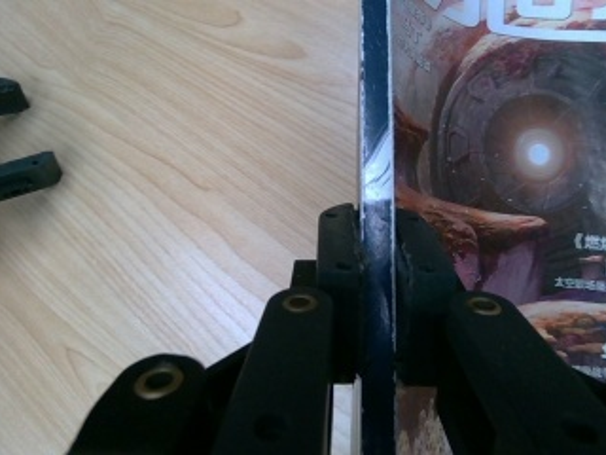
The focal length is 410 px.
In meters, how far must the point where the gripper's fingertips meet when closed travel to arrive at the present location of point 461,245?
0.068

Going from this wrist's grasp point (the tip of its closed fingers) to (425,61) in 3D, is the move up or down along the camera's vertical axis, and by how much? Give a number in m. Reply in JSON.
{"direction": "up", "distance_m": 0.076}

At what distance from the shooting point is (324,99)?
0.226m

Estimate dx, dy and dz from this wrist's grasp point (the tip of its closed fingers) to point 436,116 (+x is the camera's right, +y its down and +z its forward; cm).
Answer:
(3.8, -5.3, 5.6)

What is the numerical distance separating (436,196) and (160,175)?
0.167m

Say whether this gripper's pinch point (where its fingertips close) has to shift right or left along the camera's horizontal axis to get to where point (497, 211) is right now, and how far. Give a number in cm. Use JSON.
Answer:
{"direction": "right", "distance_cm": 6.1}

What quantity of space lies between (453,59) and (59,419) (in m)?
0.288

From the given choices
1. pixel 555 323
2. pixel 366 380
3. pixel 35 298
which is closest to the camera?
pixel 366 380

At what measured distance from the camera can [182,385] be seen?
0.193 feet

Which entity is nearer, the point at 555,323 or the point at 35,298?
the point at 555,323

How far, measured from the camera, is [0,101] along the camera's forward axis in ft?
0.929

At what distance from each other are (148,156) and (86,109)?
0.063m

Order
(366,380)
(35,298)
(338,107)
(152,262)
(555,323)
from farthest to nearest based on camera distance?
(35,298) → (152,262) → (338,107) → (555,323) → (366,380)

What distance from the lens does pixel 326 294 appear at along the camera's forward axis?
0.076m

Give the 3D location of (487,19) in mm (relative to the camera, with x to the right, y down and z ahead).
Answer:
(76, -86, 163)

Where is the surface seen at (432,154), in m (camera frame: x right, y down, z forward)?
(0.054, -0.030, 0.167)

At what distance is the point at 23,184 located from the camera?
25.7 centimetres

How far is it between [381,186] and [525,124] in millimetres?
109

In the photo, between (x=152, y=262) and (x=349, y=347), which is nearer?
(x=349, y=347)

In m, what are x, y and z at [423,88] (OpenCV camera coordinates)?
(0.051, -0.058, 0.169)

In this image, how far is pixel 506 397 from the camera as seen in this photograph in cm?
5.1

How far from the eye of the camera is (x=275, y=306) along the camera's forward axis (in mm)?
73

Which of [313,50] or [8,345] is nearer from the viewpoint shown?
[313,50]

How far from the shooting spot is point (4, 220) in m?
0.289

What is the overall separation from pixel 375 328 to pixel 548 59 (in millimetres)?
145

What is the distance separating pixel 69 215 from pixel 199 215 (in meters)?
0.094

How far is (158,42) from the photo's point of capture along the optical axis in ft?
0.882
